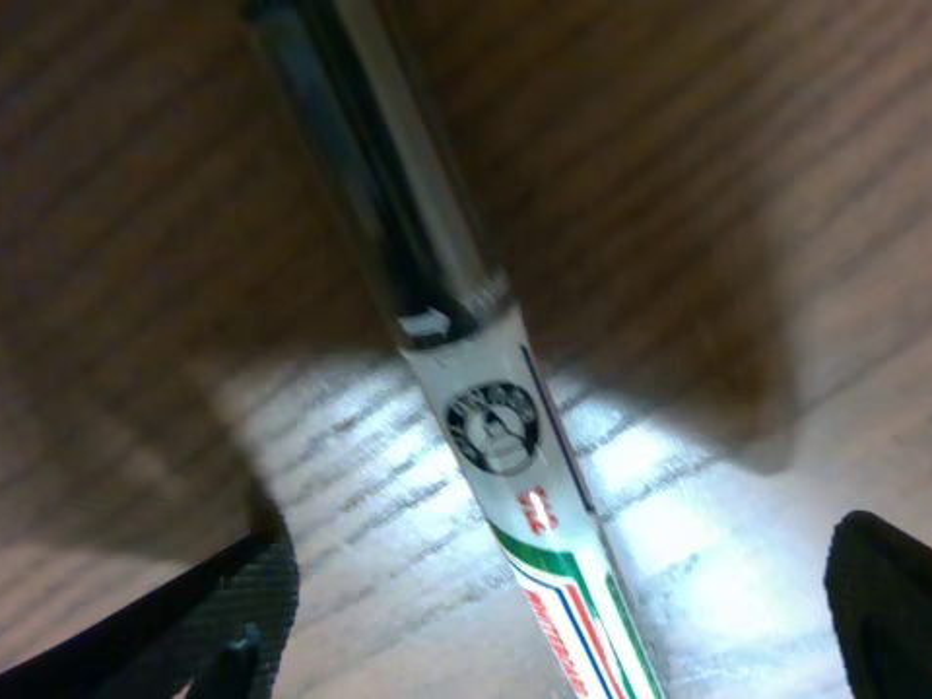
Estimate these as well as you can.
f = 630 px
(1) Is the whiteboard marker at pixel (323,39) leftward or rightward of the gripper?
Solution: left
(2) Vertical misalignment, gripper frame, to the whiteboard marker: how much and which way in centimeters? Write numbers in words.
Solution: up by seven centimetres
